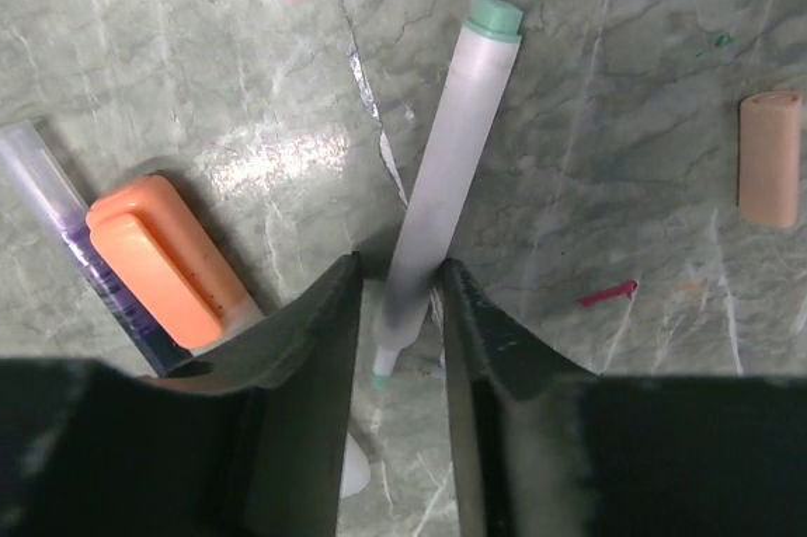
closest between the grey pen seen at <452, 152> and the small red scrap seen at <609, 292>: grey pen
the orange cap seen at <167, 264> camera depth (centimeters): 14
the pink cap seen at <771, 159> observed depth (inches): 5
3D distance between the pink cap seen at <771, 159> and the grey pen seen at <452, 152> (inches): 3
